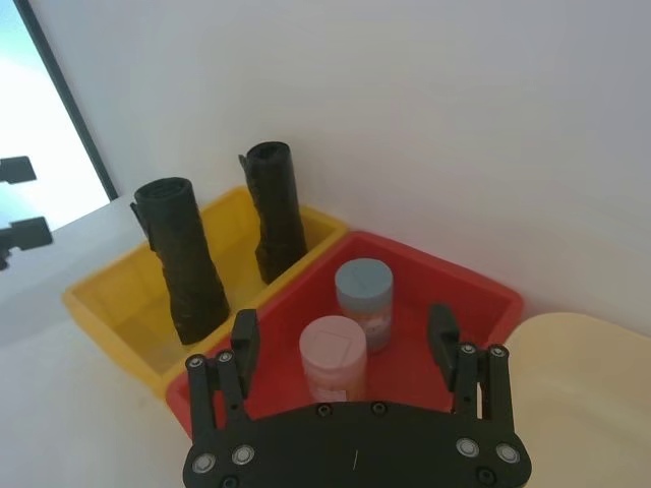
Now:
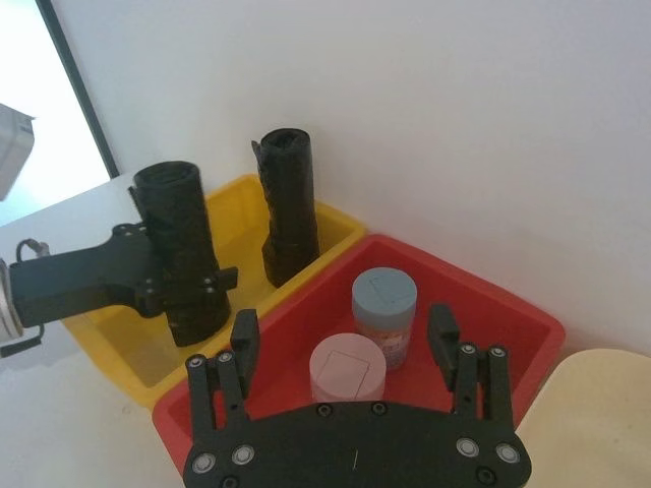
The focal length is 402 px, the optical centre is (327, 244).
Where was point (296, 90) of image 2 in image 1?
[275, 107]
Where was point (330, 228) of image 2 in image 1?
[314, 228]
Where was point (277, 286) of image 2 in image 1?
[268, 283]
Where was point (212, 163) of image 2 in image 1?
[202, 179]
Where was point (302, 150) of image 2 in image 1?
[284, 160]
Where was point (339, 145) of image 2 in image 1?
[317, 153]
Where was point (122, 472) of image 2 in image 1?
[142, 455]
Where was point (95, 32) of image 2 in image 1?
[88, 64]
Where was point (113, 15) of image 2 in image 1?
[105, 49]
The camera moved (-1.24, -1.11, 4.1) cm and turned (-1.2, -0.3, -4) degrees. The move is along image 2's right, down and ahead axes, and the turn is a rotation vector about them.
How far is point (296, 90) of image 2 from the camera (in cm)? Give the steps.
Same point in image 1: (275, 107)
Lens distortion: small
With the camera's turn undone = (275, 107) rotated by (1.2, 0.3, 4) degrees = (287, 94)
Shift in x = 287 − 296 = -9 px, too small to triangulate
Estimated depth ≈ 37.2 cm
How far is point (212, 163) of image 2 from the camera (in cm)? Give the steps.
Same point in image 1: (202, 179)
Lens distortion: small
With the camera's turn undone = (202, 179) rotated by (1.2, 0.3, 4) degrees = (209, 162)
Shift in x = 209 − 212 = -3 px, too small to triangulate
Estimated depth ≈ 54.7 cm
